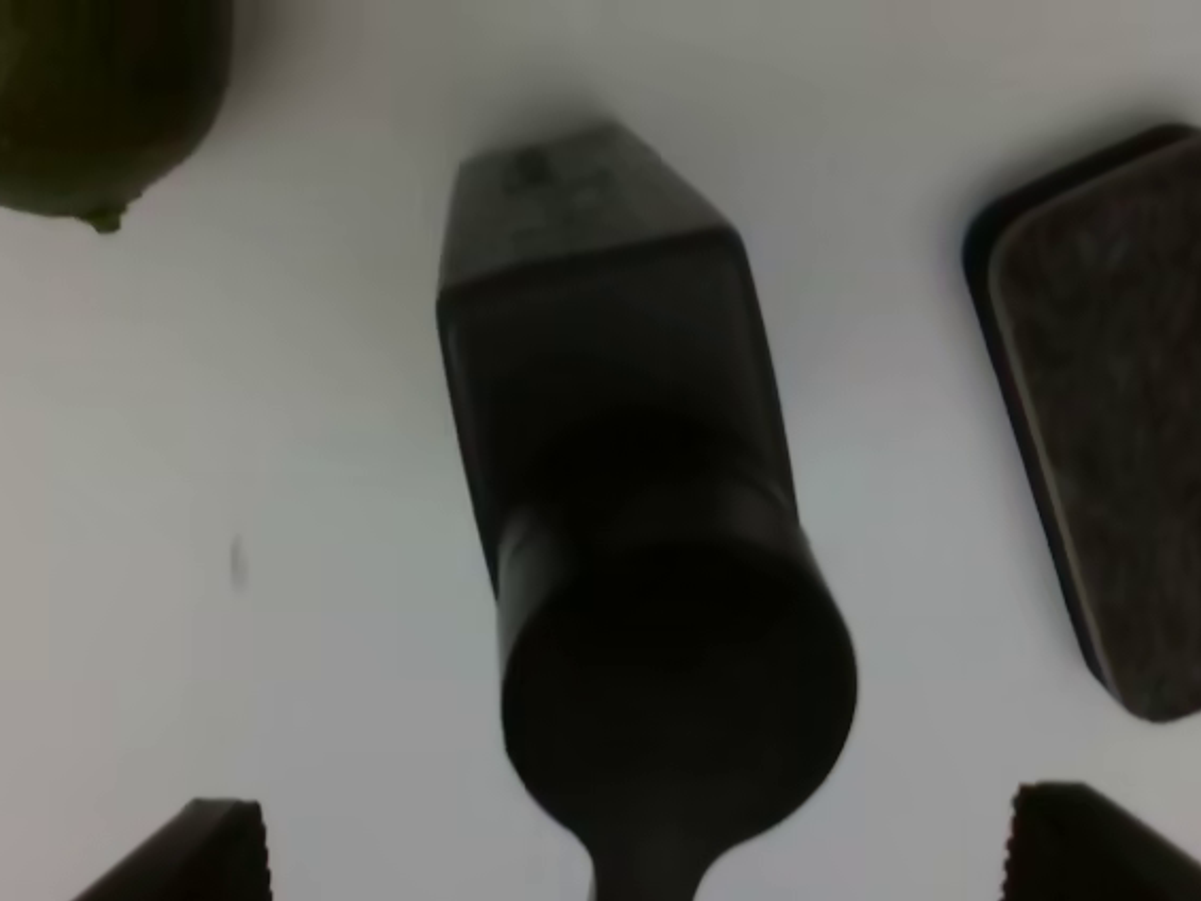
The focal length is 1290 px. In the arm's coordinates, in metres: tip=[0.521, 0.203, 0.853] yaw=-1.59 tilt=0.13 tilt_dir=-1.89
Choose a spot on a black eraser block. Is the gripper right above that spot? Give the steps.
Black eraser block: pixel (1119, 275)
Spot straight below the gripper: (640, 832)
Error right in the image ~ 0.107 m
Error up in the image ~ 0.019 m
Image right, in the arm's axes = (cos(yaw), sin(yaw)) = (cos(-1.59), sin(-1.59)) = (-0.019, -1.000)
Image up, in the arm's axes = (-sin(yaw), cos(yaw)) = (1.000, -0.019)
Move = error right * image right + error up * image up = 0.107 * (-0.019, -1.000) + 0.019 * (1.000, -0.019) = (0.017, -0.107) m
Goal = tip + move = (0.521, 0.203) + (0.017, -0.107) = (0.538, 0.096) m
Distance to move = sqrt(0.017**2 + (-0.107)**2) = 0.108 m
Lined up (within 0.02 m)? 0.108 >= 0.02, so no
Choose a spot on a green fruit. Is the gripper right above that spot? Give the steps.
Green fruit: pixel (56, 107)
Spot straight below the gripper: (640, 832)
Error right in the image ~ -0.064 m
Error up in the image ~ 0.057 m
Image right, in the arm's axes = (cos(yaw), sin(yaw)) = (cos(-1.59), sin(-1.59)) = (-0.019, -1.000)
Image up, in the arm's axes = (-sin(yaw), cos(yaw)) = (1.000, -0.019)
Move = error right * image right + error up * image up = -0.064 * (-0.019, -1.000) + 0.057 * (1.000, -0.019) = (0.058, 0.063) m
Goal = tip + move = (0.521, 0.203) + (0.058, 0.063) = (0.579, 0.266) m
Distance to move = sqrt(0.058**2 + 0.063**2) = 0.086 m
Lined up (within 0.02 m)? 0.086 >= 0.02, so no
